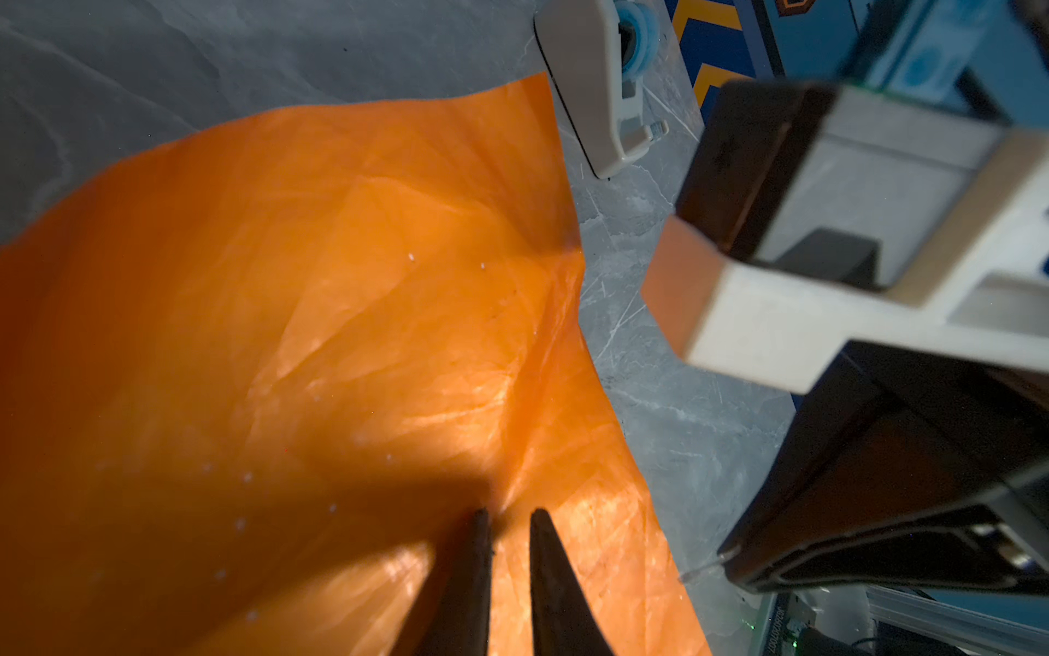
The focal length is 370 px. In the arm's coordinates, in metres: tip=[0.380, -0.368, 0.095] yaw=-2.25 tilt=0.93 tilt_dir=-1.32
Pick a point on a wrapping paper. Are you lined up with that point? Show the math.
Wrapping paper: at (296, 367)
Going straight down, the gripper lands at: (514, 530)
Error right in the image: about -0.055 m
Error up in the image: about 0.036 m
Image right, in the arm's axes = (cos(yaw), sin(yaw)) = (cos(-2.25), sin(-2.25)) = (-0.628, -0.778)
Image up, in the arm's axes = (-sin(yaw), cos(yaw)) = (0.778, -0.628)
Move = error right * image right + error up * image up = -0.055 * (-0.628, -0.778) + 0.036 * (0.778, -0.628) = (0.063, 0.020) m
Target = tip + move = (0.380, -0.368) + (0.063, 0.020) = (0.443, -0.348) m
Length of the move = sqrt(0.063^2 + 0.020^2) = 0.066 m
Lined up (within 0.02 m)? 0.066 >= 0.02, so no
